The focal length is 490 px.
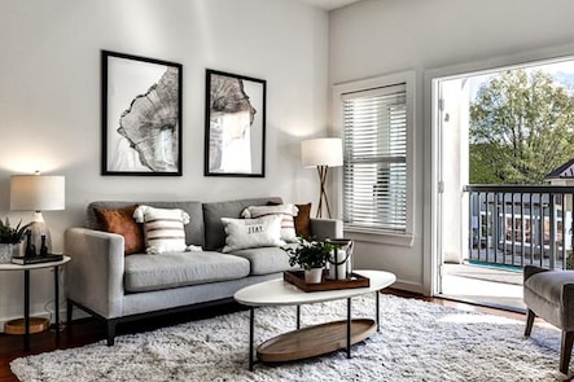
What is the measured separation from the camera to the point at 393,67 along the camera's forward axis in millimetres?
4907

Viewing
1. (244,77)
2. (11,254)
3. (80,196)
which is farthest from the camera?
(244,77)

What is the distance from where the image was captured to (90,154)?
3.97m

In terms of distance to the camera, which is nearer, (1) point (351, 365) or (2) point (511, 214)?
(1) point (351, 365)

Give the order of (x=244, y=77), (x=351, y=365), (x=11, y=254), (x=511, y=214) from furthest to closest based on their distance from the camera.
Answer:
(x=511, y=214) > (x=244, y=77) > (x=11, y=254) > (x=351, y=365)

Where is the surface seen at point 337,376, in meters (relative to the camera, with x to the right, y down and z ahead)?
(0.27, 0.97, 2.54)

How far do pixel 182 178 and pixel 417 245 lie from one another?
2327mm

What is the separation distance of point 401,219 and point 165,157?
7.74 ft

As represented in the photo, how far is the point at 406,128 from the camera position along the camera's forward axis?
4795 millimetres

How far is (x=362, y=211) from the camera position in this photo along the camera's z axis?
208 inches

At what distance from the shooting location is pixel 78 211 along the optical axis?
3.91 m

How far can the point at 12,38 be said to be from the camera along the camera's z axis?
360cm

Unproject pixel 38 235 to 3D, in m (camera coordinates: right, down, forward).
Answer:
(-1.62, 0.29, 3.36)

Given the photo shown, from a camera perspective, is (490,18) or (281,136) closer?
(490,18)

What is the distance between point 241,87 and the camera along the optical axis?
191 inches

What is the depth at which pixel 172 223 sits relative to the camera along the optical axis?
381 cm

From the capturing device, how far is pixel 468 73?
13.8ft

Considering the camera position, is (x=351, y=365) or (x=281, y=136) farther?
(x=281, y=136)

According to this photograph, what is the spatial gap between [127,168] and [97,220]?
22.8 inches

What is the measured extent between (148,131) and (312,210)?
80.8 inches

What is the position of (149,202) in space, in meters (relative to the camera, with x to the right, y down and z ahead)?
(-1.11, 0.09, 4.08)

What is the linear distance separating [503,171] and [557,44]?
211 inches

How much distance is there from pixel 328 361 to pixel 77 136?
2579 mm
